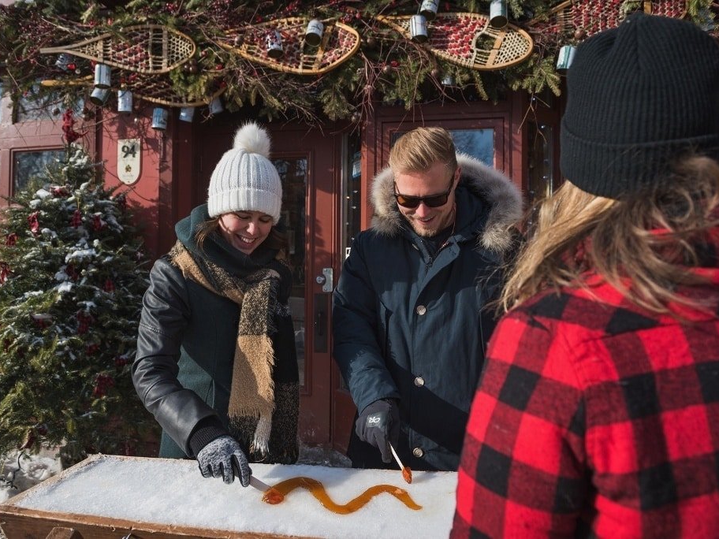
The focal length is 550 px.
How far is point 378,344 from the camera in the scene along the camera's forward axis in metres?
2.04

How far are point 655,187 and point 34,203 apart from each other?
3900 millimetres

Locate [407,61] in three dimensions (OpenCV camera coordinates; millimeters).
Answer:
(313, -1339, 3545)

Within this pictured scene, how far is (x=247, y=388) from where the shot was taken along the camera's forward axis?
2.06 m

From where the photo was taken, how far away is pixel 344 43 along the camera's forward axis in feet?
11.6

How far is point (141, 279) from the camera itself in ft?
12.6

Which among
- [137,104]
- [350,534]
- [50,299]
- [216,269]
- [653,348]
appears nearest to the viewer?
[653,348]

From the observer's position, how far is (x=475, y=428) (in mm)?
770

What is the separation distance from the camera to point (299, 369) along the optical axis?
4.42m

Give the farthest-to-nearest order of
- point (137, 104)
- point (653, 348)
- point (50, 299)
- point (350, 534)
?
1. point (137, 104)
2. point (50, 299)
3. point (350, 534)
4. point (653, 348)

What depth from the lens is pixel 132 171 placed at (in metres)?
4.26

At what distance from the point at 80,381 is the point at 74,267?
0.74 m

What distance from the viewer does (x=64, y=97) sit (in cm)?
422

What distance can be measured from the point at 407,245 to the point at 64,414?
8.52 ft

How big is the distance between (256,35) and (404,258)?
2369mm

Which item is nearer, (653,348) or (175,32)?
(653,348)

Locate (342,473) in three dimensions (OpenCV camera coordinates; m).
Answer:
(-0.06, 0.67, 1.81)

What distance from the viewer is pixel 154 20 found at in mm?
3771

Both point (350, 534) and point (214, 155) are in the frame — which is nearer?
point (350, 534)

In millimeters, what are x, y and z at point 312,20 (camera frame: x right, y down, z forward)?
(-299, -1587, 3519)

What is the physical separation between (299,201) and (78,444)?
2.31 m

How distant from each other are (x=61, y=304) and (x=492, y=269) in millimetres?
2884

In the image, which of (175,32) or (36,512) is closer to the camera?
(36,512)
